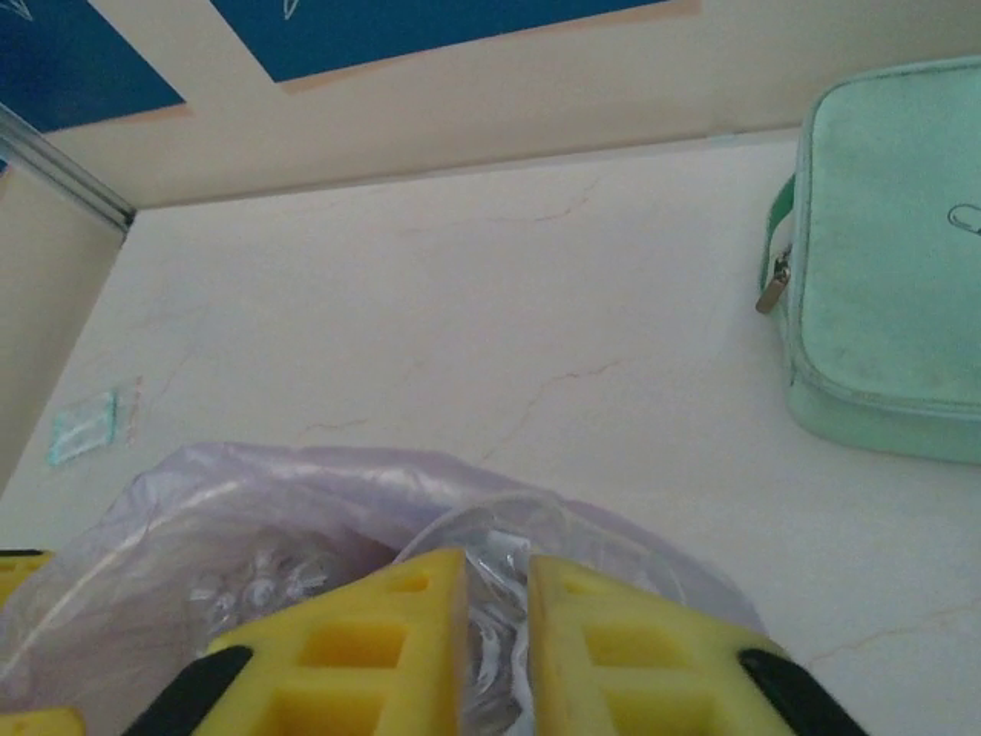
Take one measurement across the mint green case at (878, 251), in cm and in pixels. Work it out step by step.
Real size ≈ 26.0 cm
Endpoints: (878, 71), (878, 450)
Size in pixels = 450 − 71 = 379 px
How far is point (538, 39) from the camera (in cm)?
51.5
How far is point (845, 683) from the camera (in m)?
0.357
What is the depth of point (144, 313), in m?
0.740
